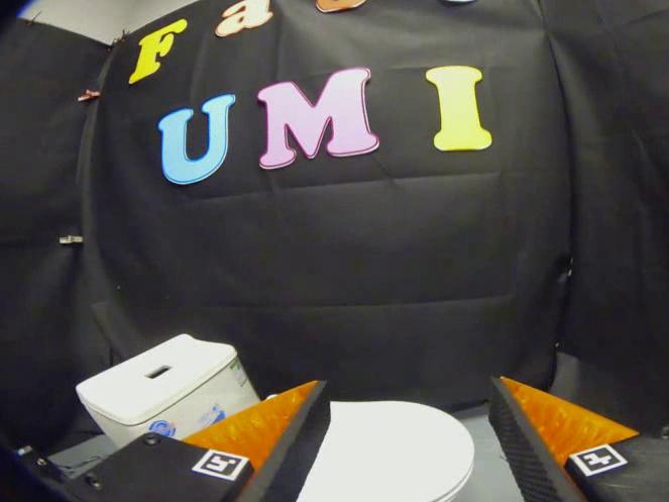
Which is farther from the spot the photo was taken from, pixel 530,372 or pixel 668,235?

pixel 530,372

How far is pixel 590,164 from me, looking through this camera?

approximately 68.1 centimetres

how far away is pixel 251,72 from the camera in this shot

approximately 94.4 centimetres

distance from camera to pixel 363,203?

approximately 89.6 centimetres

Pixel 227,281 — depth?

approximately 101.5 centimetres

